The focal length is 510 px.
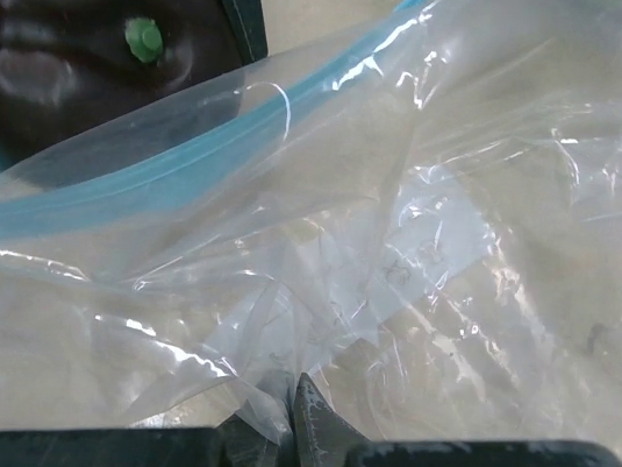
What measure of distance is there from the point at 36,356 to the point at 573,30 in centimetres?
25.0

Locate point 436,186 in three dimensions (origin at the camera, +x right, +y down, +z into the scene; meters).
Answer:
(0.048, -0.018, 0.198)

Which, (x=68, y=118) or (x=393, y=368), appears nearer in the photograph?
(x=68, y=118)

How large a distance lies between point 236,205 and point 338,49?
0.252 feet

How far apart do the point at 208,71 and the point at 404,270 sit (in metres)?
0.113

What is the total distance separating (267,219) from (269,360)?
5.3cm

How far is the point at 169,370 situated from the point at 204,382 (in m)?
0.014

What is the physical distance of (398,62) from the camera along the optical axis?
0.671 ft

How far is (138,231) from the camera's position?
19.4cm

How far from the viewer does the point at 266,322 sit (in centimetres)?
18.8

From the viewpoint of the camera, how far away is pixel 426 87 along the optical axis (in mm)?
204

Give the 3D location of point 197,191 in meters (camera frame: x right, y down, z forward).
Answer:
(-0.044, -0.016, 0.195)

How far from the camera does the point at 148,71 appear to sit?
10.2 centimetres

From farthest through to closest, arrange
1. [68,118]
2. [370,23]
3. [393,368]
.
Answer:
[370,23]
[393,368]
[68,118]

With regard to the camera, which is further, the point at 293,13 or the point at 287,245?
the point at 293,13

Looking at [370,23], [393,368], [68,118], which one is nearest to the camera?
[68,118]

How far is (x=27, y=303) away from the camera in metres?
0.195

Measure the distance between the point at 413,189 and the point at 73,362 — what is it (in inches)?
5.85

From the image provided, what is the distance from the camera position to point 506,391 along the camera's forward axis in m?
0.184

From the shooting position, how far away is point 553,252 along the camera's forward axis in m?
0.193

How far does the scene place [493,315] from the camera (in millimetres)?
189

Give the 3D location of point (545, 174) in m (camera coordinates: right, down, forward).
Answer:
(0.090, -0.023, 0.197)
